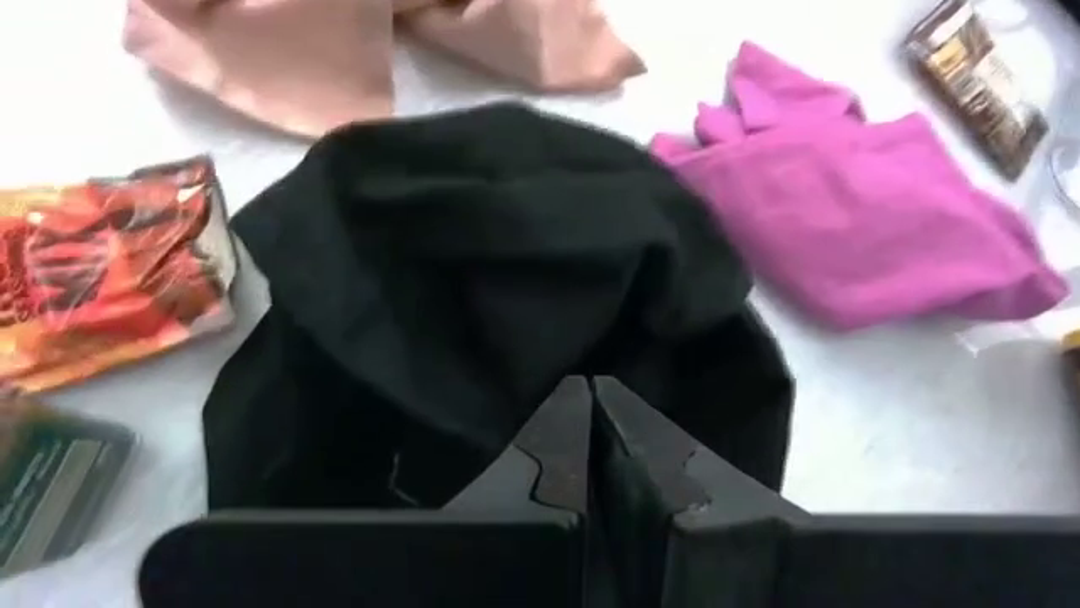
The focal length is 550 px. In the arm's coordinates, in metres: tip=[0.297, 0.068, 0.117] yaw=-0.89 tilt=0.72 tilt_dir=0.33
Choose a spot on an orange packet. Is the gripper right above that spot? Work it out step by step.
Orange packet: pixel (102, 279)
Spot straight below the gripper: (482, 447)
Gap right in the picture ≈ -0.135 m
Gap up in the picture ≈ 0.050 m
Picture right, in the arm's axes = (cos(yaw), sin(yaw)) = (cos(-0.89), sin(-0.89)) = (0.629, -0.777)
Picture up, in the arm's axes = (-sin(yaw), cos(yaw)) = (0.777, 0.629)
Move = gap right × picture right + gap up × picture up = -0.135 × (0.629, -0.777) + 0.050 × (0.777, 0.629) = (-0.046, 0.136) m
New position = tip + move = (0.297, 0.068) + (-0.046, 0.136) = (0.251, 0.204) m
Distance to move = √((-0.046)² + 0.136²) = 0.144 m
Lined up (within 0.02 m)? 0.144 ≥ 0.02, so no
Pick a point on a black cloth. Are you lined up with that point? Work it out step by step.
Black cloth: pixel (490, 304)
Spot straight below the gripper: (482, 447)
Gap right in the picture ≈ -0.013 m
Gap up in the picture ≈ 0.035 m
Picture right, in the arm's axes = (cos(yaw), sin(yaw)) = (cos(-0.89), sin(-0.89)) = (0.629, -0.777)
Picture up, in the arm's axes = (-sin(yaw), cos(yaw)) = (0.777, 0.629)
Move = gap right × picture right + gap up × picture up = -0.013 × (0.629, -0.777) + 0.035 × (0.777, 0.629) = (0.019, 0.032) m
New position = tip + move = (0.297, 0.068) + (0.019, 0.032) = (0.316, 0.100) m
Distance to move = √(0.019² + 0.032²) = 0.037 m
Lined up (within 0.02 m)? 0.037 ≥ 0.02, so no
